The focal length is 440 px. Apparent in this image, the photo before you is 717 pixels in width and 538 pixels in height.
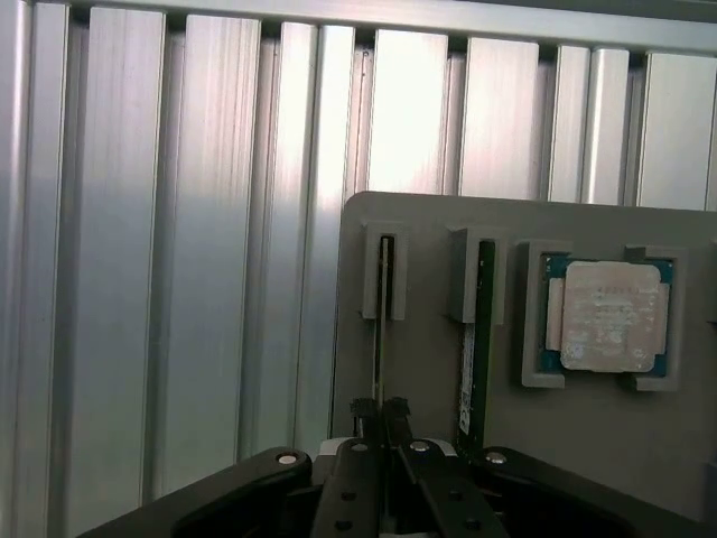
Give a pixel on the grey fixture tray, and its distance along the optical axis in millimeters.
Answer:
(583, 450), 185 millimeters

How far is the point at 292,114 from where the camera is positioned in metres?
0.188

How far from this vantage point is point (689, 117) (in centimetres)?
19.3

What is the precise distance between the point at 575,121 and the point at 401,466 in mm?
167

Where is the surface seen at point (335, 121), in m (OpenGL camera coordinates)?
(-0.009, 0.065, -0.188)

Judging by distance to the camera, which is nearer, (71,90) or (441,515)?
(441,515)

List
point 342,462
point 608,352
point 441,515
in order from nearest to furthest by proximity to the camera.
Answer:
point 441,515 < point 342,462 < point 608,352

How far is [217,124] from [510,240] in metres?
0.132

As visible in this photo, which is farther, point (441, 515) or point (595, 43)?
point (595, 43)

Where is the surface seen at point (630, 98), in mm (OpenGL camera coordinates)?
(121, 79, -194)

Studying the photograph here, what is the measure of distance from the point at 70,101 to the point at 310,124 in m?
0.103

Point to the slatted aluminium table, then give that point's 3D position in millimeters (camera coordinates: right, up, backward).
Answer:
[169,281], at (-80, -3, -188)

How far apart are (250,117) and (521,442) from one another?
179 millimetres

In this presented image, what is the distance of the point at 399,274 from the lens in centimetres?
16.3

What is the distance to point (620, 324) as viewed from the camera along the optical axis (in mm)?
172

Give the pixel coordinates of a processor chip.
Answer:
(605, 315)

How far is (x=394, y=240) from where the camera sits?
0.164m

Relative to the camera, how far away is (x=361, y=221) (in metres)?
0.182

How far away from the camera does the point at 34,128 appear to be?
184 mm

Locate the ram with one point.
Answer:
(383, 337)

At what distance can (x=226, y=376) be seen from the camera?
189 mm
